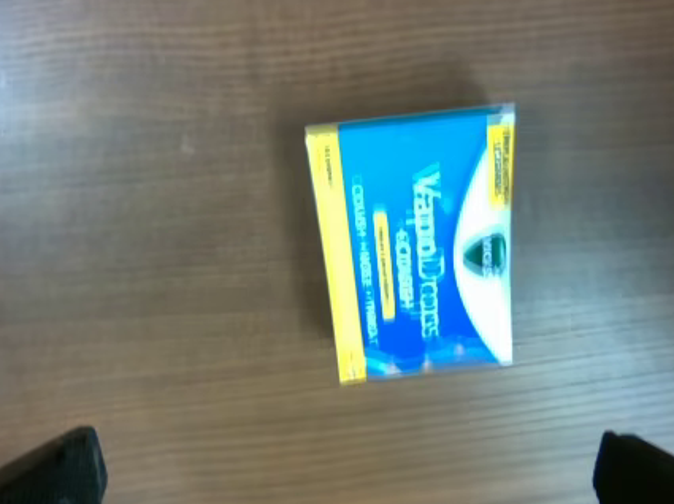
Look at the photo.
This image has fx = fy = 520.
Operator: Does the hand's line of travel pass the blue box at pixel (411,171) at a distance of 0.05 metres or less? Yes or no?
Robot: yes
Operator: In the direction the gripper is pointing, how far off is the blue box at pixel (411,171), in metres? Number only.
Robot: 0.122
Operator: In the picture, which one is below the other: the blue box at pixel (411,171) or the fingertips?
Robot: the fingertips
